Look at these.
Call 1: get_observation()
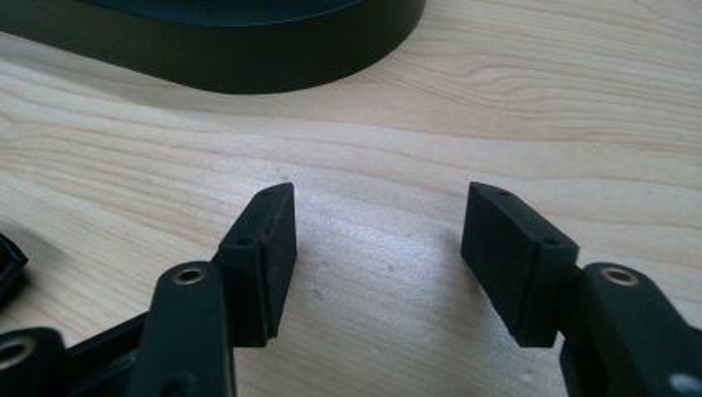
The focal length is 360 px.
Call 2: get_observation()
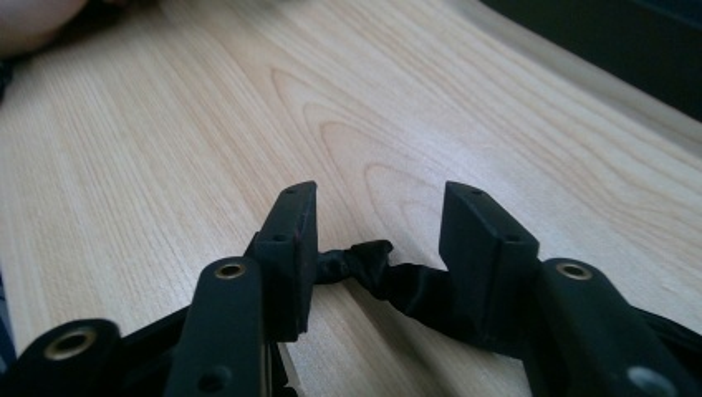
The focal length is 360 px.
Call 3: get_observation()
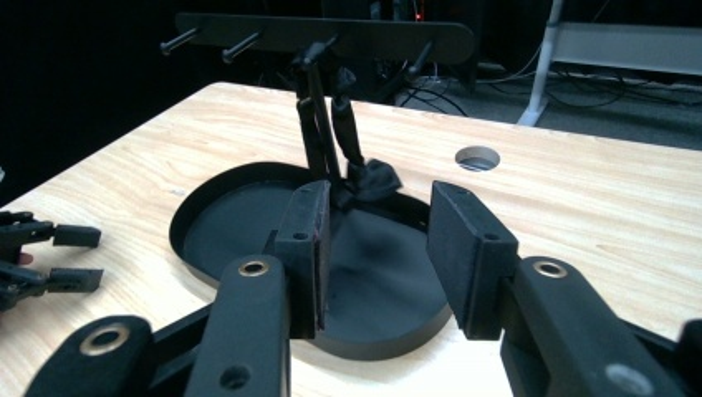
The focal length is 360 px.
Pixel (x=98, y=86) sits 107.2 centimetres from the camera.
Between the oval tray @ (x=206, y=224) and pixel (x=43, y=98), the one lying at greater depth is pixel (x=43, y=98).
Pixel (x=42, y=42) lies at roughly 92.8 centimetres from the camera.
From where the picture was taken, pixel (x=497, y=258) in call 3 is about 7.4 centimetres away.
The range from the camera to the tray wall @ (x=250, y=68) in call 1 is 12.9 centimetres.
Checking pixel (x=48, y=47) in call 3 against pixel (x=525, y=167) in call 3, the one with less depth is pixel (x=525, y=167) in call 3.
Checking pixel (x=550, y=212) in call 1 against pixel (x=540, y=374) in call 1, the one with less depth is pixel (x=540, y=374) in call 1.
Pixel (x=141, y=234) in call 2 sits 14.0 centimetres from the camera.
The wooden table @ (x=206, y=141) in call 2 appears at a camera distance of 15.8 centimetres.
